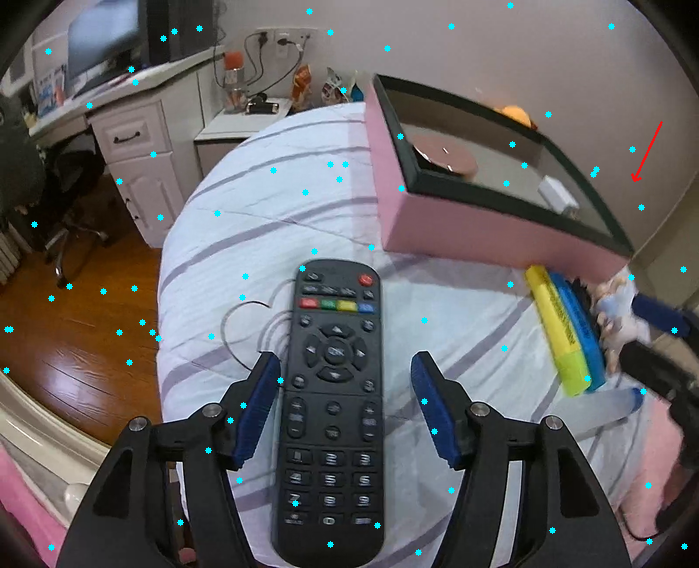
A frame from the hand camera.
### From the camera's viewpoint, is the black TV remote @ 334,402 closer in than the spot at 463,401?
nope

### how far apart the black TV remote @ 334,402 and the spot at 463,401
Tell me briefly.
0.051 m

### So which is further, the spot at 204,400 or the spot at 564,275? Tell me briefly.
Probably the spot at 564,275.

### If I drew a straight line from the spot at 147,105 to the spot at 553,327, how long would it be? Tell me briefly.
roughly 0.895 m

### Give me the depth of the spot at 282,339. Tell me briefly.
Depth: 0.121 m.

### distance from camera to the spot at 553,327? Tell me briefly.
That's 0.142 m.

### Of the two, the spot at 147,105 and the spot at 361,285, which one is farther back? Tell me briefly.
I think the spot at 147,105.

